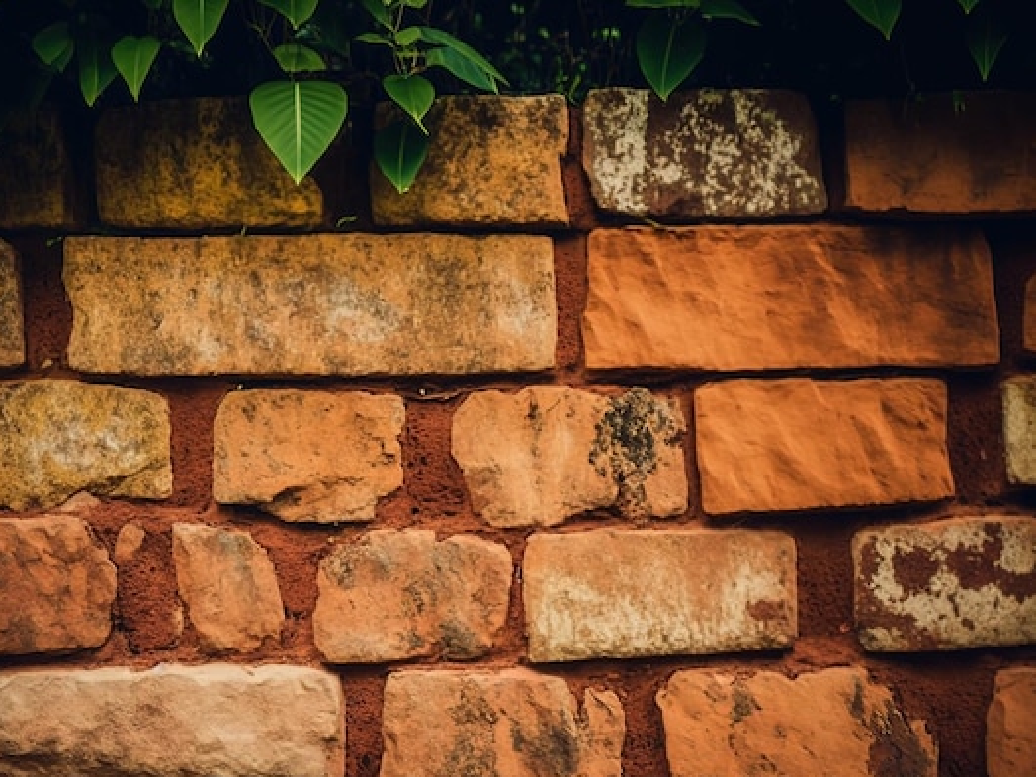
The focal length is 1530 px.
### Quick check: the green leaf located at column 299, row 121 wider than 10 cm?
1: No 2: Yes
1

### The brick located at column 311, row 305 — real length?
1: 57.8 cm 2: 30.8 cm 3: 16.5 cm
2

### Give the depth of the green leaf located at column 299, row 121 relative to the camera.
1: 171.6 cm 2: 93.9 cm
2

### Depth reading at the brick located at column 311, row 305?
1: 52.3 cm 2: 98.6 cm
2

